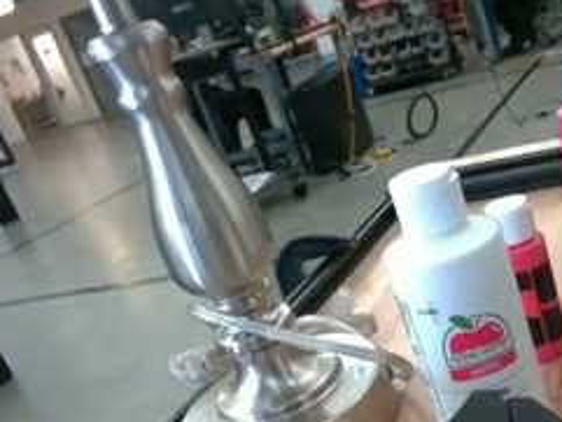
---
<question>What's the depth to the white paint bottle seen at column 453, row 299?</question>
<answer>29 cm.</answer>
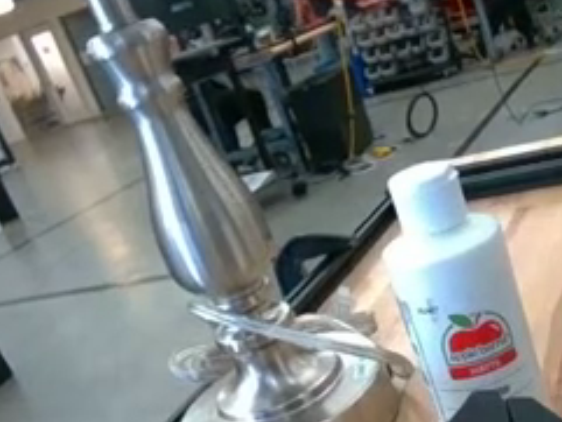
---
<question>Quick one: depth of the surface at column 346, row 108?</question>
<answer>384 cm.</answer>
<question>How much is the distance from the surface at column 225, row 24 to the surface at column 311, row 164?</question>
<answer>100 cm.</answer>
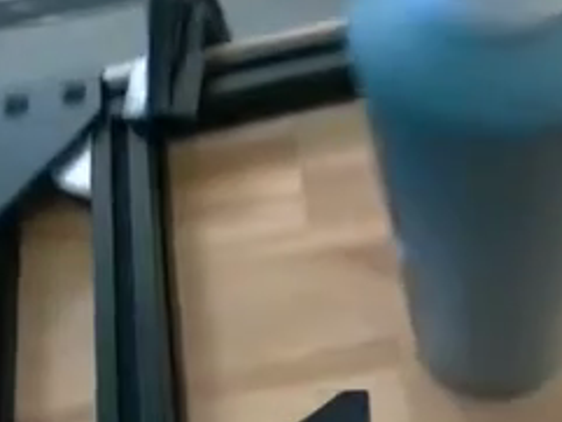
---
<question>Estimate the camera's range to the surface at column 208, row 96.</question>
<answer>29 cm.</answer>
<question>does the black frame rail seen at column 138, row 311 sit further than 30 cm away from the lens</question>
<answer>No.</answer>
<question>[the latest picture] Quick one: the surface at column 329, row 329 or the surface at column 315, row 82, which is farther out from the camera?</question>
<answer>The surface at column 315, row 82.</answer>
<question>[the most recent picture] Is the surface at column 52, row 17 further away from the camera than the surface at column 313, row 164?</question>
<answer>Yes.</answer>
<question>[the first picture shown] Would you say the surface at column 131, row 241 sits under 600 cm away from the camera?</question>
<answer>Yes.</answer>
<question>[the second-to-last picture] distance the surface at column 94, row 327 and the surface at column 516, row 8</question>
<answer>292 cm.</answer>
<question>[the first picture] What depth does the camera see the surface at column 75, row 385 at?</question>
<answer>258 cm.</answer>
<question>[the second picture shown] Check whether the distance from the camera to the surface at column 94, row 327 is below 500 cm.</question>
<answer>Yes.</answer>
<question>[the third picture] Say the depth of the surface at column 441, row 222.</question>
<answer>14 cm.</answer>
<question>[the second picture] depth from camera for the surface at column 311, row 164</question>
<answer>389 cm.</answer>
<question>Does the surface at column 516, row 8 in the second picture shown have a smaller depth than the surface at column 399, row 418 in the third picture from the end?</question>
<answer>No.</answer>
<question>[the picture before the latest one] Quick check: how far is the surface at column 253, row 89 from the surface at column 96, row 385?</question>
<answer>198 cm.</answer>
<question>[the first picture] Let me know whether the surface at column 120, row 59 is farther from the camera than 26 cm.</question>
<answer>Yes.</answer>
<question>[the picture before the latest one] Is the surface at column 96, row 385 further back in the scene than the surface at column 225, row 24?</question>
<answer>No.</answer>
